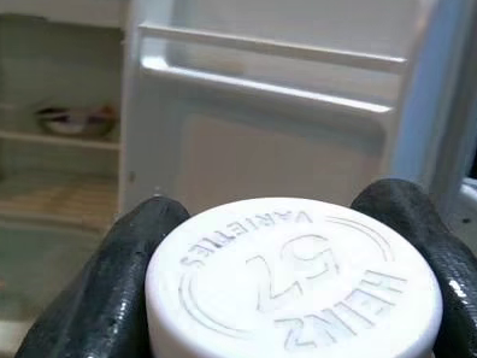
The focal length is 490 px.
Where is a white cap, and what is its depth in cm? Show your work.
Location: (296, 311)
Endpoints: (151, 340), (434, 340)
Span in pixels = 434 - 151 = 283 px
Actual span ~ 3.4 cm
Depth = focal length * actual span / span in pixels = 490 * 3.4 / 283 = 5.9 cm
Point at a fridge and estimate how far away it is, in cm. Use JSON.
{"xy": [312, 60], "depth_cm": 47.7}
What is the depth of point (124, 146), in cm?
61.8
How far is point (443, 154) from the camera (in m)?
0.469
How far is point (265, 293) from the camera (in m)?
0.062
